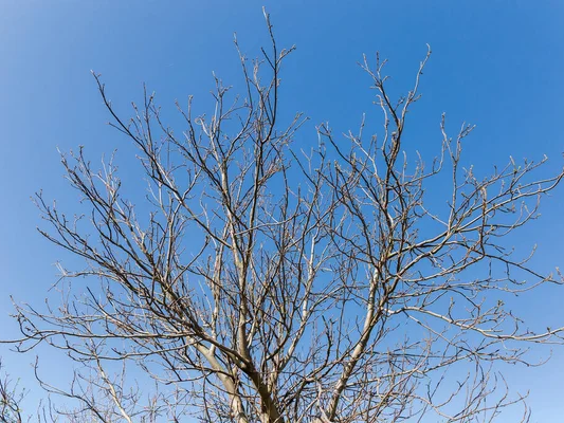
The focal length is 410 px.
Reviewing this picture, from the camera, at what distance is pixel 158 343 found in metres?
3.16

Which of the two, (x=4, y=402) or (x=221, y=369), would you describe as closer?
(x=221, y=369)

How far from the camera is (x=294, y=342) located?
136 inches

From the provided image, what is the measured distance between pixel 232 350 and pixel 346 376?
31.5 inches

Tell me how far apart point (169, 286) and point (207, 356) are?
1.03 m

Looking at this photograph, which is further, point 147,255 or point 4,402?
point 4,402

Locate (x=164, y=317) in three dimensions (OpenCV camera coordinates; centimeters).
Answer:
(-71, 64, 252)

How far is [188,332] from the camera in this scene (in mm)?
2695

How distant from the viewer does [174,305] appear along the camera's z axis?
8.70ft

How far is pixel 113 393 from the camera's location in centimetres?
440

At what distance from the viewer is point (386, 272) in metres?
2.76

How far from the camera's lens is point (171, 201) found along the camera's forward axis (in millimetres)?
3209

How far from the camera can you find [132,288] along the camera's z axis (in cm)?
261

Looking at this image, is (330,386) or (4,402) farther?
(4,402)

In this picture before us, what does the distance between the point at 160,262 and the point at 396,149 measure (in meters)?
1.68

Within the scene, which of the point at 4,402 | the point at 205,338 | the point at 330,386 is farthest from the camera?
the point at 4,402

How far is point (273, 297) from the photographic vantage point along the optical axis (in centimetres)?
287

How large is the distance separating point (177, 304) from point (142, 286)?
0.26m

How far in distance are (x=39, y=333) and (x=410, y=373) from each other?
7.83ft

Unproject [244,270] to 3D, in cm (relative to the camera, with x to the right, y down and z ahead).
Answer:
(-24, 39, 275)

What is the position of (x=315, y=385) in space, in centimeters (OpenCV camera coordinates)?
(26, 131, 311)

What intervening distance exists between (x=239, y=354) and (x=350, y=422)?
0.84 m

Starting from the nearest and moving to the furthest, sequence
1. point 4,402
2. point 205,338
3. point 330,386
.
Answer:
point 205,338 → point 330,386 → point 4,402
